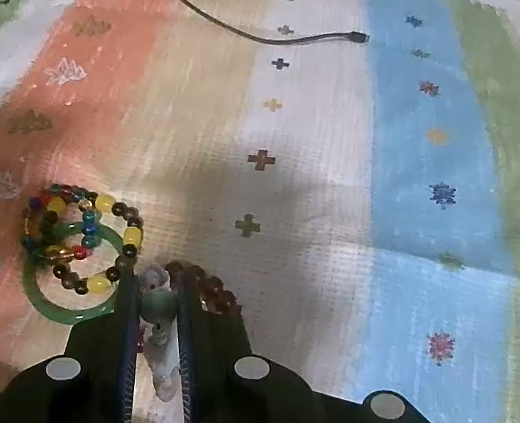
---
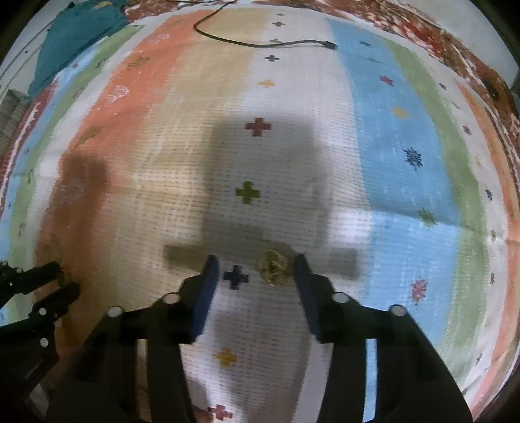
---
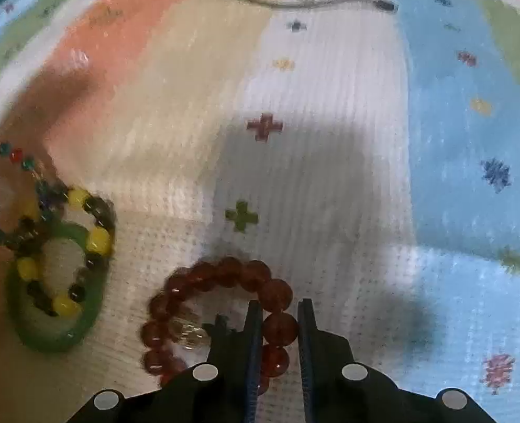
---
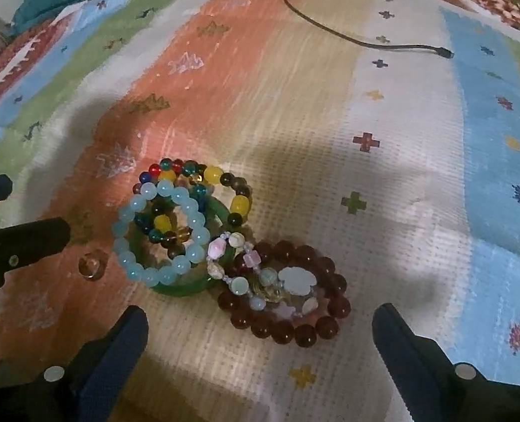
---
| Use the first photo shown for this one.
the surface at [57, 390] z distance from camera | 7cm |
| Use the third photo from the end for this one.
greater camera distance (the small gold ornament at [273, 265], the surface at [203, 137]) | the surface at [203, 137] |
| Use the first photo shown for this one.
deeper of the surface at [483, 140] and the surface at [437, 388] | the surface at [483, 140] |
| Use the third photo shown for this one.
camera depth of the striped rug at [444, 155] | 16cm |
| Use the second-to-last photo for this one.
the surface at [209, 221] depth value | 15cm |
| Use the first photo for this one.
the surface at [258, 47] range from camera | 38cm |
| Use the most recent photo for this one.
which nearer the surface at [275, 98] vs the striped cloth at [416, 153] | the striped cloth at [416, 153] |
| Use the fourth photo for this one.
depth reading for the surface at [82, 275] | 19cm |
